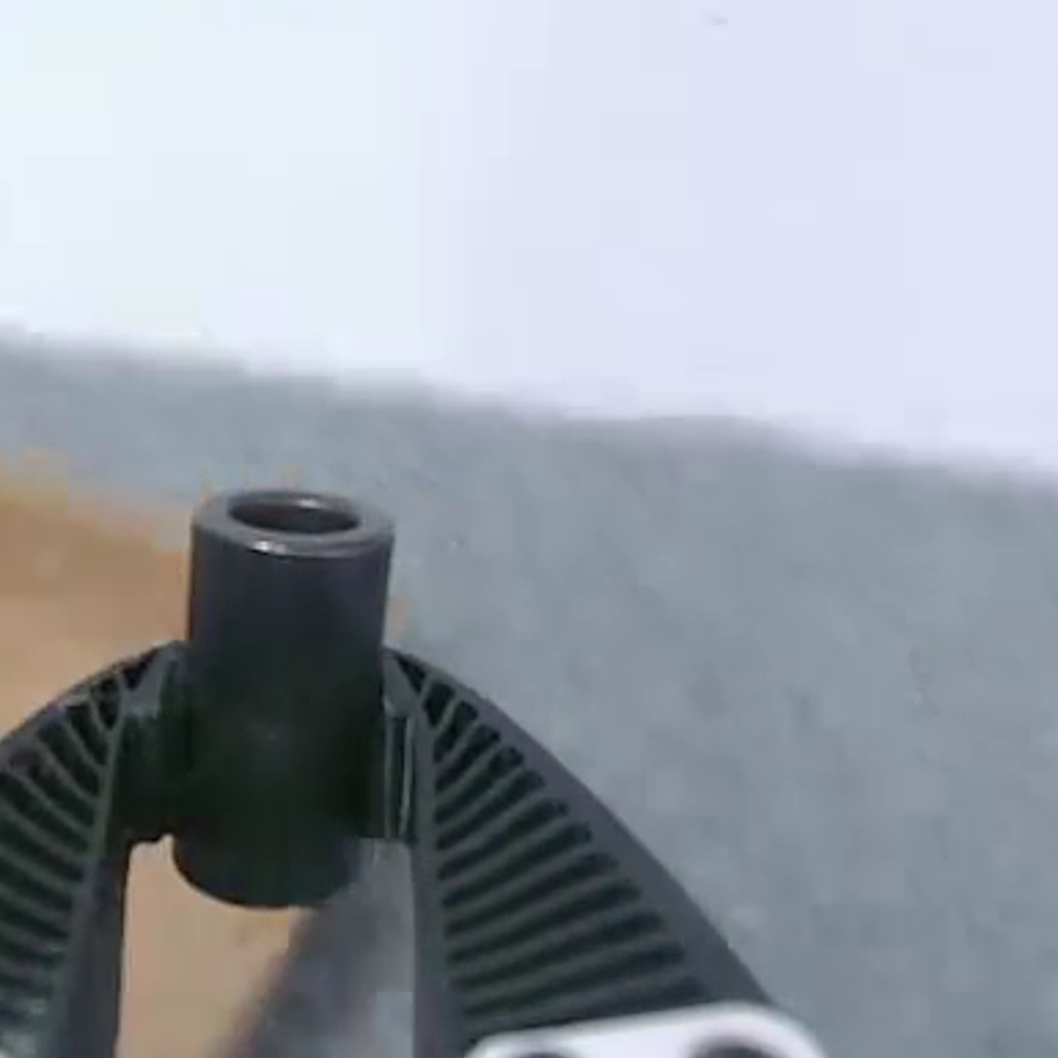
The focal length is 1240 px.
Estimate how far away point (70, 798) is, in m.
0.101
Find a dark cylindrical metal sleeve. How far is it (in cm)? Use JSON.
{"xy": [287, 611], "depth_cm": 11.1}
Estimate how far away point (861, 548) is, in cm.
42.8
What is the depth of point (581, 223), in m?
0.466
